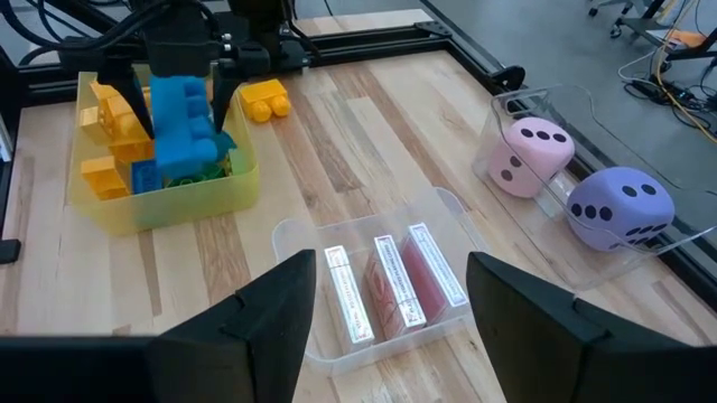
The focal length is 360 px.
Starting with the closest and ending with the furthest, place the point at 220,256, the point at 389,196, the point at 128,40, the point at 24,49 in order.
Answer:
the point at 128,40
the point at 220,256
the point at 389,196
the point at 24,49

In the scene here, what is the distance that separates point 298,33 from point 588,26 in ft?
11.499

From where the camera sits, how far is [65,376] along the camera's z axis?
0.118ft

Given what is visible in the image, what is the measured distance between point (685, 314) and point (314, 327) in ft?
1.409

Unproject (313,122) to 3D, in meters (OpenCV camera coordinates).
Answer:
(-0.070, -0.125, 0.563)

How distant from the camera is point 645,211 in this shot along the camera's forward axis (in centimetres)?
40.1

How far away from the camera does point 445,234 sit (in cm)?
45.8

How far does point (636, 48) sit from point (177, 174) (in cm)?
380.9

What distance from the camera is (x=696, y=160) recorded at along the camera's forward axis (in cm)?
216.0

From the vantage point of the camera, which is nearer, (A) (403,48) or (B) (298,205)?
(B) (298,205)

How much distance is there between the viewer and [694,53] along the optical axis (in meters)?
2.644

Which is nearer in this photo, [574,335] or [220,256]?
[574,335]

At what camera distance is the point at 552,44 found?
2.880 meters

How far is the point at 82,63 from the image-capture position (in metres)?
0.311

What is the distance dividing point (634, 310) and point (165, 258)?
53.2 cm

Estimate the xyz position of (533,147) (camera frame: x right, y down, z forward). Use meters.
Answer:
(0.218, -0.070, 0.452)

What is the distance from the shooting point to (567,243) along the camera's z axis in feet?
1.540
